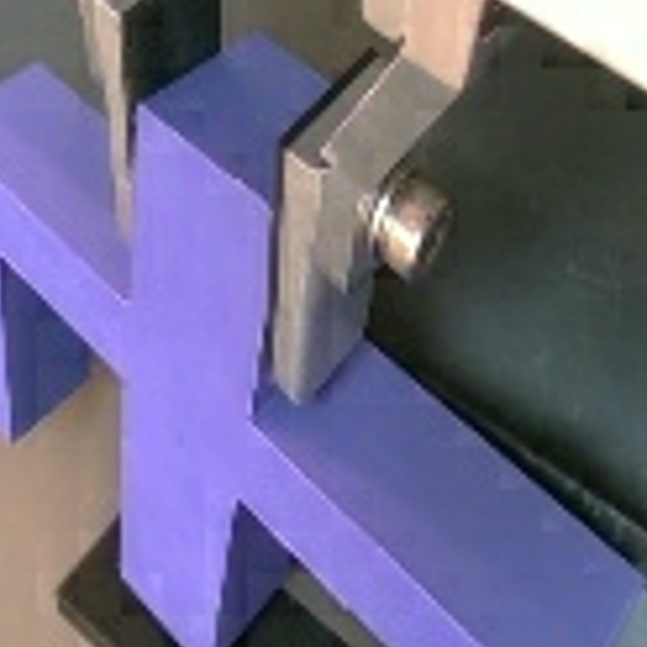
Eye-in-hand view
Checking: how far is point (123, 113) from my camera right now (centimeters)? 13.6 centimeters.
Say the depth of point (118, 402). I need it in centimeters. 24.8 centimeters.
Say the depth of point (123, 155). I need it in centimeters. 14.2 centimeters.
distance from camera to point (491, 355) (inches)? 8.5 inches.
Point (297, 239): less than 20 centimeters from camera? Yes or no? Yes.
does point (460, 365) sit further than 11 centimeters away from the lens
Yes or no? Yes.
